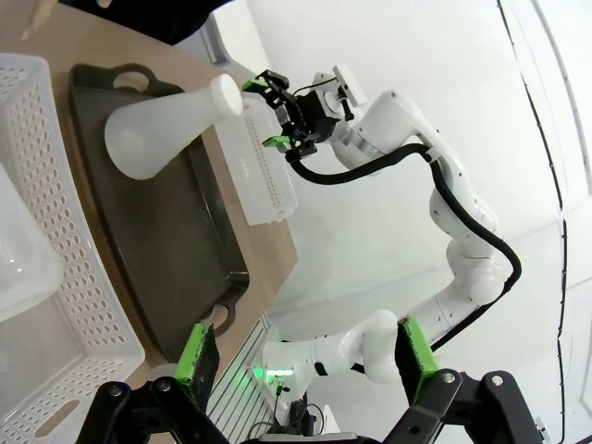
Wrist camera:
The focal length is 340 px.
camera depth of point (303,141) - 20.5 in.
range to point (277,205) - 29.7 in.
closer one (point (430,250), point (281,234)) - Point (281,234).
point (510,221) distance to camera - 65.4 in.
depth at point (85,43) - 13.9 in.
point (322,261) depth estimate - 73.5 in.
